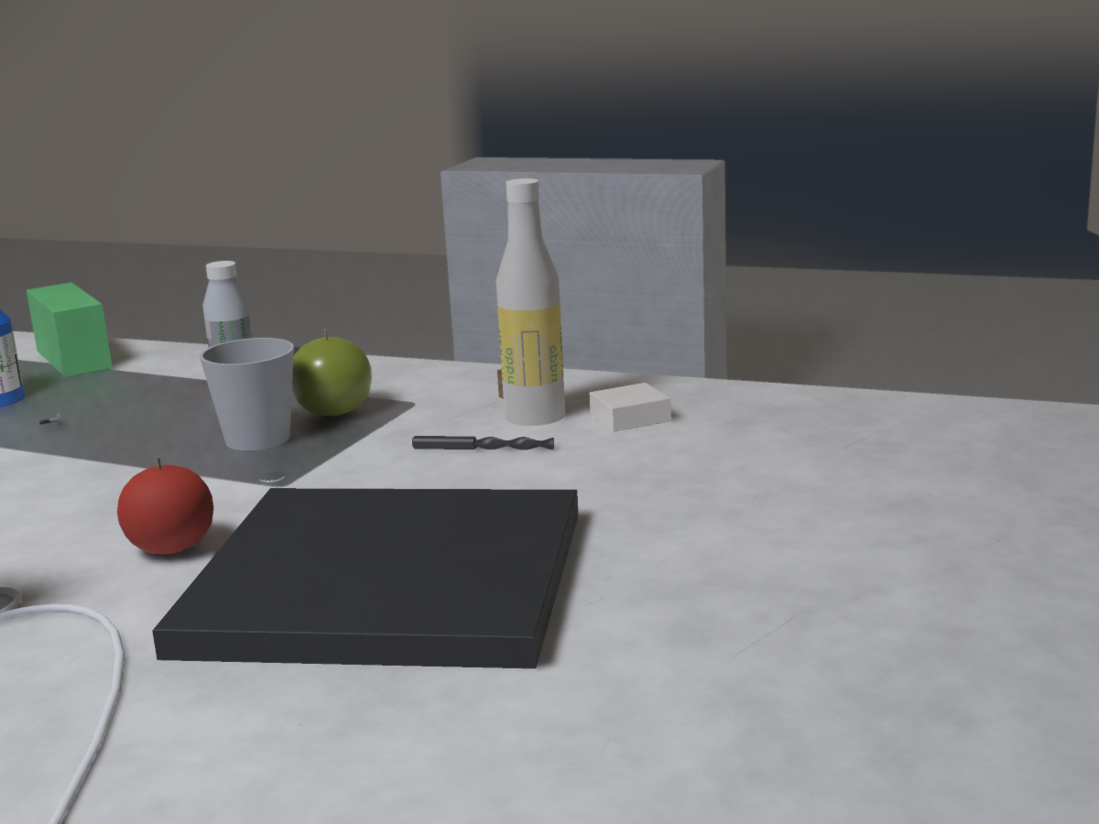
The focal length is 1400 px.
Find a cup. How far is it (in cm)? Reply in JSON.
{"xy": [251, 390], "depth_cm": 128.8}
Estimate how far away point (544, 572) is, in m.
0.985
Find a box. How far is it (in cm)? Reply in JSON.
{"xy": [630, 406], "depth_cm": 131.7}
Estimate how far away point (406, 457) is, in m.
1.283
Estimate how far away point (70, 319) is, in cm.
155.8
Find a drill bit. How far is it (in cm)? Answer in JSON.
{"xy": [475, 442], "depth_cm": 128.6}
